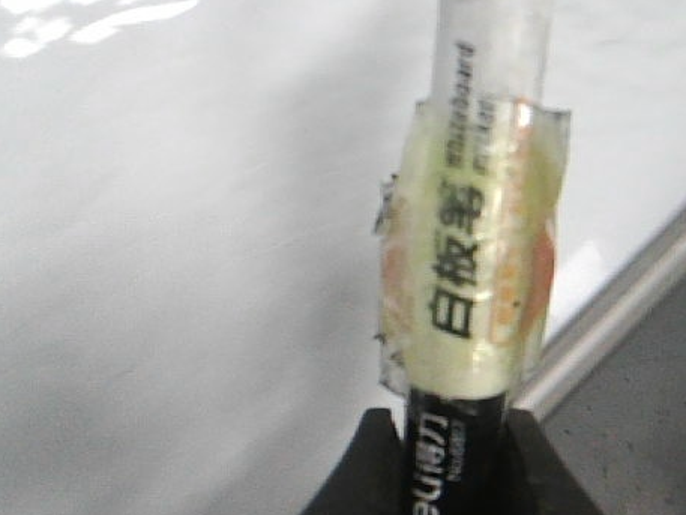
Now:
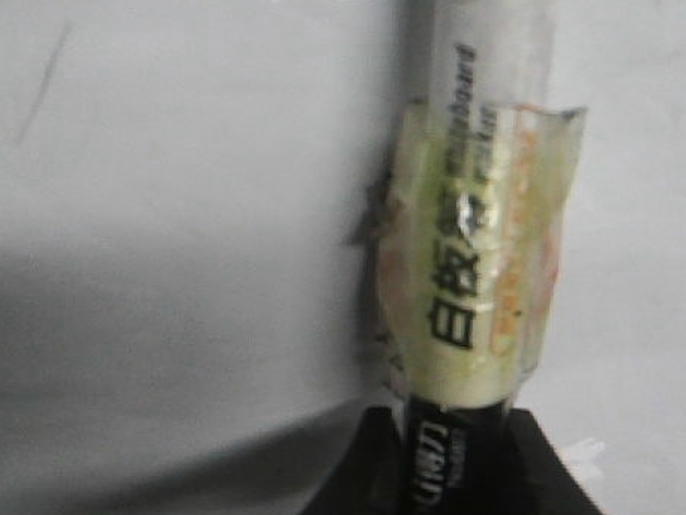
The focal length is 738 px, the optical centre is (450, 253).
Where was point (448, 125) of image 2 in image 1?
moved
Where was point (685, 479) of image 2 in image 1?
hidden
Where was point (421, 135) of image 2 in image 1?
moved
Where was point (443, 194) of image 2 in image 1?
moved
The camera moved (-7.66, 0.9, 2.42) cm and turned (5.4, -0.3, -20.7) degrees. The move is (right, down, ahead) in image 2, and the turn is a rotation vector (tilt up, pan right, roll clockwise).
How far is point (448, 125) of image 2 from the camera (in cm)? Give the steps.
In image 1: it moved, so can't triangulate
Depth ≈ 8.8 cm
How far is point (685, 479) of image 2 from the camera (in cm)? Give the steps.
In image 1: hidden, so can't triangulate
Depth ≈ 17.4 cm
